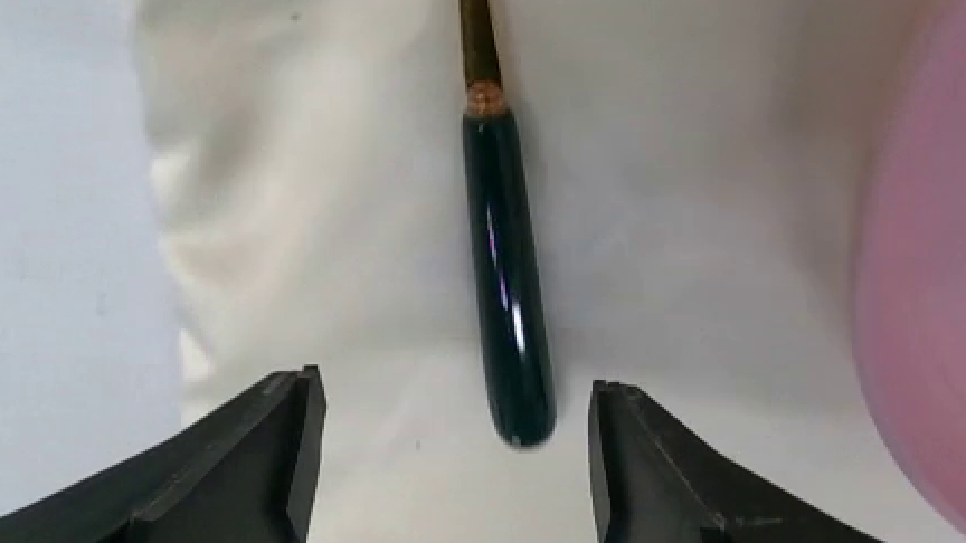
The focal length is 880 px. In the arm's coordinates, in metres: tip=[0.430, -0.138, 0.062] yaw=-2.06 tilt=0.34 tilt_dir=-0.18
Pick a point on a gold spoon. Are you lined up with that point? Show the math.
Gold spoon: pixel (502, 242)
Spot straight below the gripper: (478, 279)
Gap right in the image ~ 0.005 m
Gap up in the image ~ 0.010 m
Image right, in the arm's axes = (cos(yaw), sin(yaw)) = (cos(-2.06), sin(-2.06)) = (-0.470, -0.883)
Image up, in the arm's axes = (-sin(yaw), cos(yaw)) = (0.883, -0.470)
Move = gap right * image right + gap up * image up = 0.005 * (-0.470, -0.883) + 0.010 * (0.883, -0.470) = (0.006, -0.009) m
New position = tip + move = (0.430, -0.138) + (0.006, -0.009) = (0.436, -0.147) m
Length of the move = sqrt(0.006**2 + (-0.009)**2) = 0.011 m
Lined up (within 0.02 m)? 0.011 < 0.02, so yes
